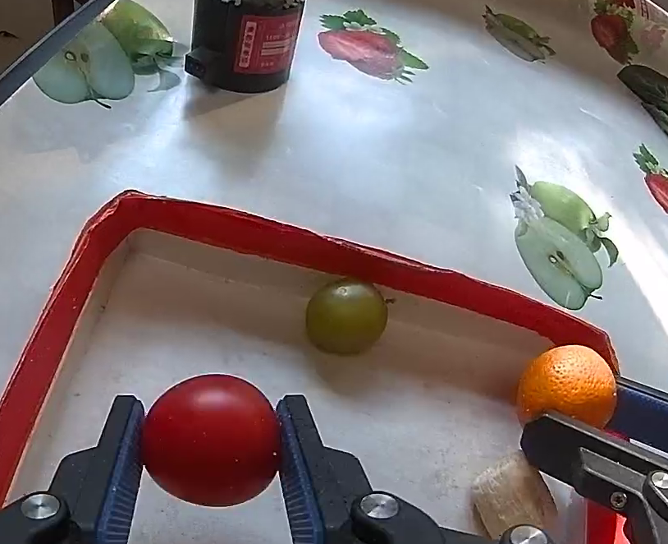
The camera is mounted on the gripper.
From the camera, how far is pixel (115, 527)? about 73 millimetres
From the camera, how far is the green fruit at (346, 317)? about 168 millimetres
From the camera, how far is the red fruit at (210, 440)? about 101 millimetres
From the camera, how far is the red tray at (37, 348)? about 120 millimetres
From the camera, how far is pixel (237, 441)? about 103 millimetres
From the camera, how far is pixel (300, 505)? about 87 millimetres
